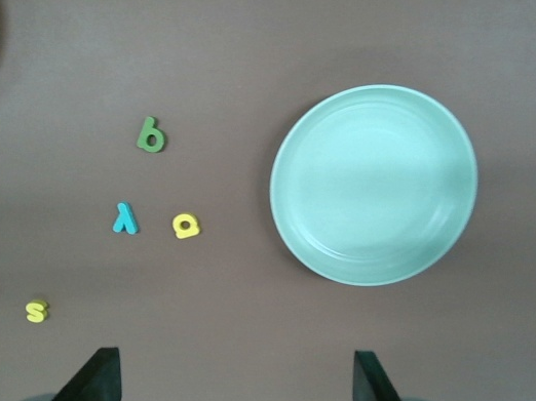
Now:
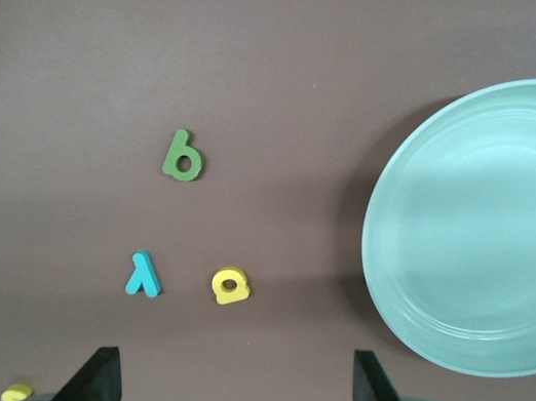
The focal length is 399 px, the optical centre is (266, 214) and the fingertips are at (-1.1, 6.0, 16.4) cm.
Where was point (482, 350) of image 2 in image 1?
[364, 269]
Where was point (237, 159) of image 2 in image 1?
[188, 137]
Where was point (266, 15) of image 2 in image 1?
[205, 38]
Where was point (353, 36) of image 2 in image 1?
[265, 53]
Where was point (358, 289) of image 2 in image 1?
[272, 226]
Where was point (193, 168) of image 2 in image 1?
[158, 143]
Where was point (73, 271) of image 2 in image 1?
[75, 216]
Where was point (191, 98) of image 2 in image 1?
[156, 95]
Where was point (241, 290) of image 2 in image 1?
[193, 228]
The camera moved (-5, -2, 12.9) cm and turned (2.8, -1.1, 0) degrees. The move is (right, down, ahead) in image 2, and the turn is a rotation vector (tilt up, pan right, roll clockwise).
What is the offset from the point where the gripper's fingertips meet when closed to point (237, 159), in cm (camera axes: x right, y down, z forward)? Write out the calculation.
Match in image 1: (188, 137)
Lens distortion: small
With the camera's turn undone = (188, 137) rotated by (-2.8, 1.1, 0) degrees = (197, 157)
Disparity in x = 197 - 237 = -40 px
Pixels from centre = 197 - 266 = -69 px
Depth = (focal length * move right - pixels from centre * move ahead) / disparity = (399 * (-5) - (-69) * 12.9) / (-40) = (-1995 - (-890.1)) / (-40) = -1104.9 / (-40) = 27.6 cm
Right of the camera = (x - centre x) * depth / focal length = (237 - 266) * 27.6 / 399 = -2.0 cm
Down from the camera = (y - centre y) * depth / focal length = (159 - 214) * 27.6 / 399 = -3.8 cm
Offset = (right, down, depth) - fingertips = (-2.0, -3.8, 27.6) - (-1.1, 6.0, 16.4) = (-0.9, -9.8, 11.2) cm
Would closing now pinch that exact spot? no
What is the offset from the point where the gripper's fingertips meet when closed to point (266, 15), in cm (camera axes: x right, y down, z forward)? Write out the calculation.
Match in image 1: (205, 38)
Lens distortion: small
With the camera's turn undone = (205, 38) rotated by (-2.8, 1.1, 0) degrees = (214, 61)
Disparity in x = 214 - 266 = -52 px
Pixels from centre = 214 - 266 = -52 px
Depth = (focal length * move right - pixels from centre * move ahead) / disparity = (399 * (-5) - (-52) * 12.9) / (-52) = (-1995 - (-670.8)) / (-52) = -1324.2 / (-52) = 25.5 cm
Right of the camera = (x - centre x) * depth / focal length = (266 - 266) * 25.5 / 399 = 0.0 cm
Down from the camera = (y - centre y) * depth / focal length = (15 - 214) * 25.5 / 399 = -12.7 cm
Offset = (right, down, depth) - fingertips = (0.0, -12.7, 25.5) - (-1.1, 6.0, 16.4) = (1.1, -18.7, 9.1) cm
Would closing now pinch that exact spot? no
